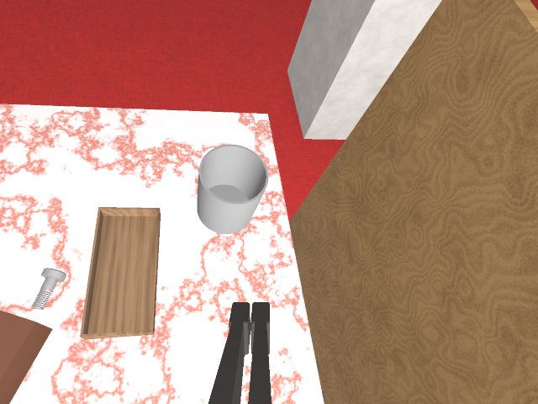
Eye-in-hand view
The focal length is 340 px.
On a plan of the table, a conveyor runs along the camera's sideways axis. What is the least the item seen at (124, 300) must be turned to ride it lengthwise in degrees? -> 85
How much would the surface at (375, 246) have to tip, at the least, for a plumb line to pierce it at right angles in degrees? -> 90
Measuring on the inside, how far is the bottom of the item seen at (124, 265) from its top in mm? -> 17
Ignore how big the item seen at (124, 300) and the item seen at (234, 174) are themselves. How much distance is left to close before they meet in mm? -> 38
